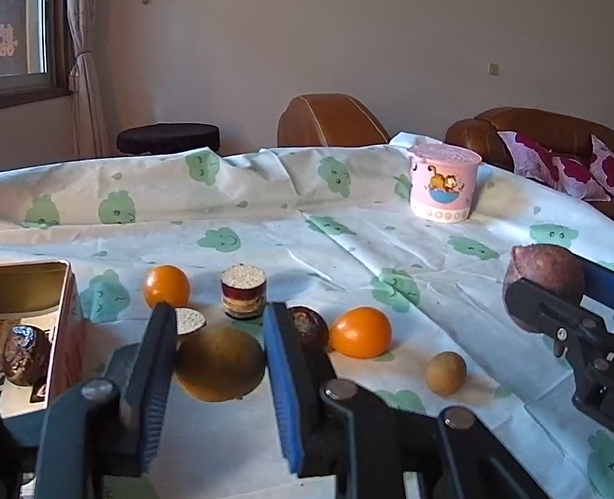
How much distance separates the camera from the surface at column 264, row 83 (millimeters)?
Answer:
2389 millimeters
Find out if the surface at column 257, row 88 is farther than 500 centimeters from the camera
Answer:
no
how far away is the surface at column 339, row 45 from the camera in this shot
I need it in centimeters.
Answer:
233.3 centimeters
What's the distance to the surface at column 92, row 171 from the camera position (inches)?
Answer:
16.7 inches
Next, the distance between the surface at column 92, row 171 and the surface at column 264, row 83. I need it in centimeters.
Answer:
219.2 centimeters
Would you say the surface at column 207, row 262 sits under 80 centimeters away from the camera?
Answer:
yes
